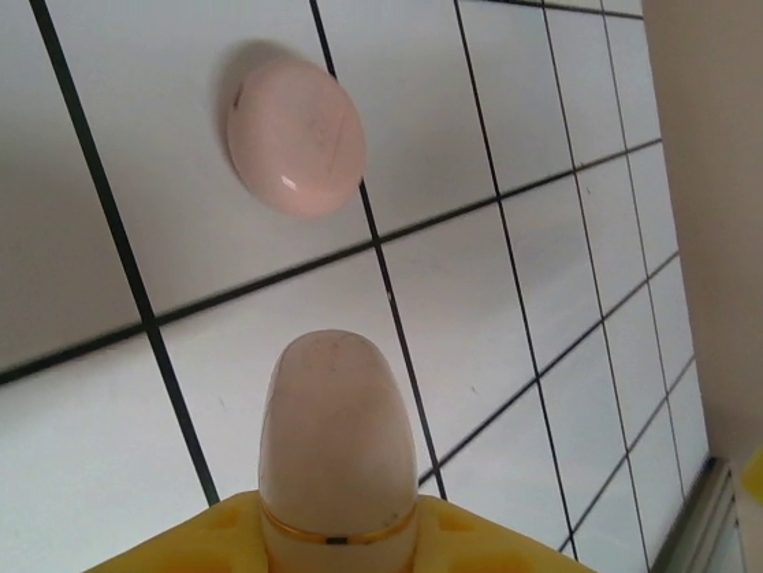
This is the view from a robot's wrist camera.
| gripper opening for the case near (296, 134) | 4.6 centimetres |
